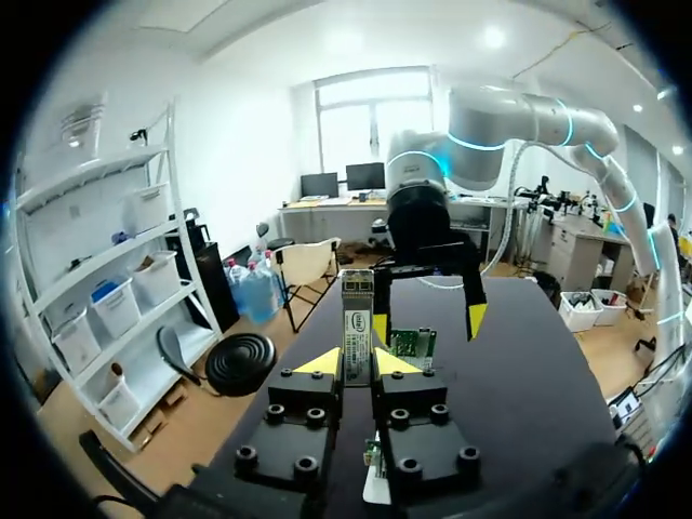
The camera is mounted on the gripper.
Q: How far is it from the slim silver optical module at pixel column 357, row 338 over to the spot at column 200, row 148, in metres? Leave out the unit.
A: 2.34
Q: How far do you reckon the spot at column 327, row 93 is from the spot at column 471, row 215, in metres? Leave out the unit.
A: 2.68
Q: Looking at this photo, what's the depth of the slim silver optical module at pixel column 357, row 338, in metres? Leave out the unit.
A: 0.10
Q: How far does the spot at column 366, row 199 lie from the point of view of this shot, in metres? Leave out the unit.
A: 2.64
